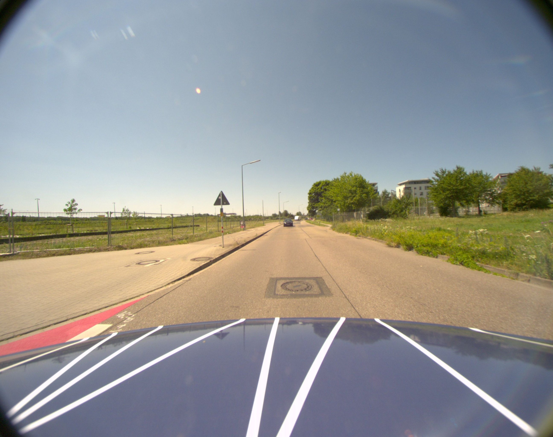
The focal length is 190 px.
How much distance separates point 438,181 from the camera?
113 ft

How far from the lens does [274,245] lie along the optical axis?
461 inches

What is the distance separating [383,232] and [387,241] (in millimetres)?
1136

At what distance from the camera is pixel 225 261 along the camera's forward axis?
7.77 m

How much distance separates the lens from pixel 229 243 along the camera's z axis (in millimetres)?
12266

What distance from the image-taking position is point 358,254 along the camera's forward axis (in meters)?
8.38

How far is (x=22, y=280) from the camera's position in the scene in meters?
5.66

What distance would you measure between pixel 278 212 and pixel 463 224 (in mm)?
38588

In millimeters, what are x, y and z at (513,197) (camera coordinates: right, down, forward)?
(46465, -4523, 38289)

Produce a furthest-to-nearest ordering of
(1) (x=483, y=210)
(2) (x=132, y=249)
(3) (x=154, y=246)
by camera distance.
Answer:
1. (1) (x=483, y=210)
2. (3) (x=154, y=246)
3. (2) (x=132, y=249)

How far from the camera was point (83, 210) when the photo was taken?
32785mm

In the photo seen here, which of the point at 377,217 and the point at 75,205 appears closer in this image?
the point at 377,217

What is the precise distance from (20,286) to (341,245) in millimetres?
11664

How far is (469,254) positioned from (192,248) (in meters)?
11.6

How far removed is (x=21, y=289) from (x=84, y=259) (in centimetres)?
435

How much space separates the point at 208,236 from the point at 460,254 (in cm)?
1549

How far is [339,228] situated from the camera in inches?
742

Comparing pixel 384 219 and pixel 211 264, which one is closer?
pixel 211 264

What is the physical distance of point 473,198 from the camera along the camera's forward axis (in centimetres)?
3708

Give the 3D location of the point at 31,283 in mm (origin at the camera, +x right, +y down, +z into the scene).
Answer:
(-6648, 1706, 5239)

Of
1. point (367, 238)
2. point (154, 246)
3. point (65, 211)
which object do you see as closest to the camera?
point (154, 246)

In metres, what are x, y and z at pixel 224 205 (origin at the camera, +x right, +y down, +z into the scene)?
(-2.68, -0.77, 9.76)

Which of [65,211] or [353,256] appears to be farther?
[65,211]
